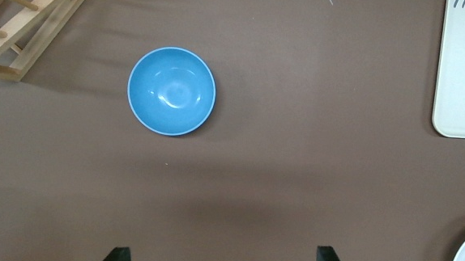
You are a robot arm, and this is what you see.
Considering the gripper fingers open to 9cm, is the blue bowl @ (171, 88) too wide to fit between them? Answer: Yes
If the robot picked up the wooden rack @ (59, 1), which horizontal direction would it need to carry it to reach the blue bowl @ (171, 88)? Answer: Right
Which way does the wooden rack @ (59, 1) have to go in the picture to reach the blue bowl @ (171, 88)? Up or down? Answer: Down
